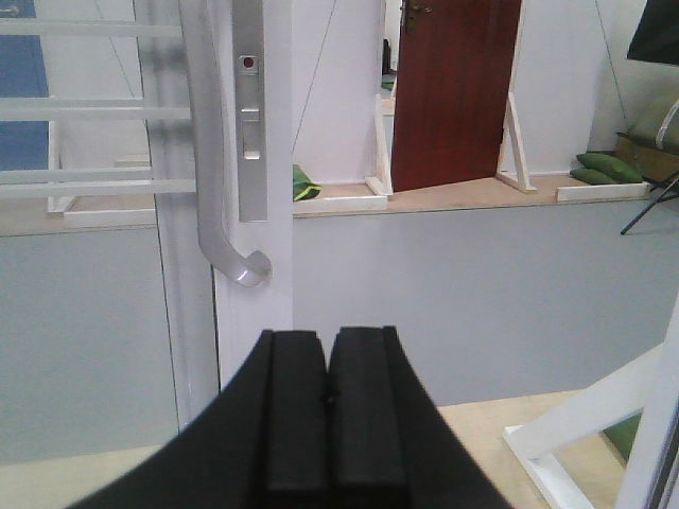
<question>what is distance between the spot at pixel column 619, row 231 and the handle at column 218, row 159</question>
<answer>8.9 ft.</answer>
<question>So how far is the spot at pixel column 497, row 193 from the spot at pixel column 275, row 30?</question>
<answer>9.5 ft.</answer>
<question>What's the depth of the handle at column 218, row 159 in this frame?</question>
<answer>1.4 ft.</answer>
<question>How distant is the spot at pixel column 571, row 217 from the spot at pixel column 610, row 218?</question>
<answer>0.7 ft.</answer>
